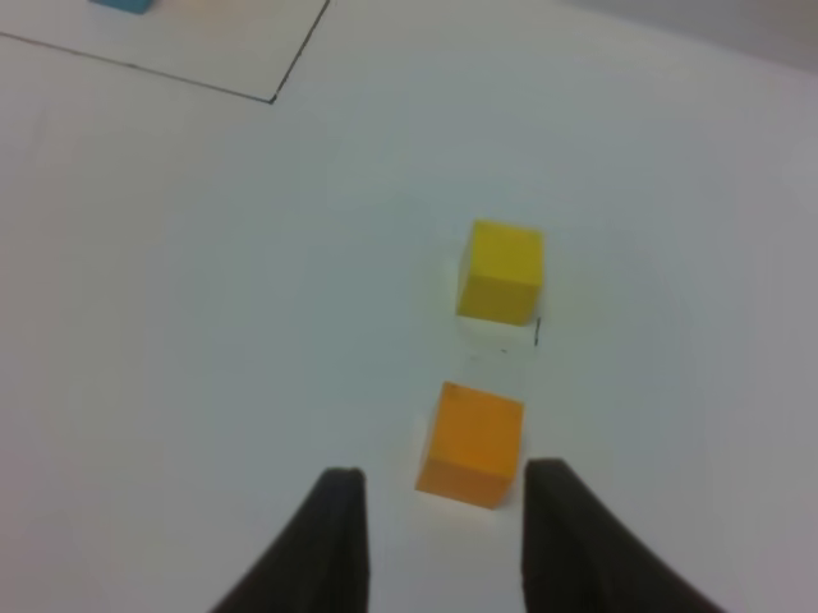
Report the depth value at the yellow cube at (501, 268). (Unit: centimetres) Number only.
41.8

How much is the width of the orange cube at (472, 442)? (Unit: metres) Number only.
0.041

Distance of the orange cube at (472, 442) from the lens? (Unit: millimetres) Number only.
355

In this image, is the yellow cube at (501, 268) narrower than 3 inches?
Yes.

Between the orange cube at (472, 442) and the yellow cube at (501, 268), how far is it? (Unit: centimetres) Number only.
10.6

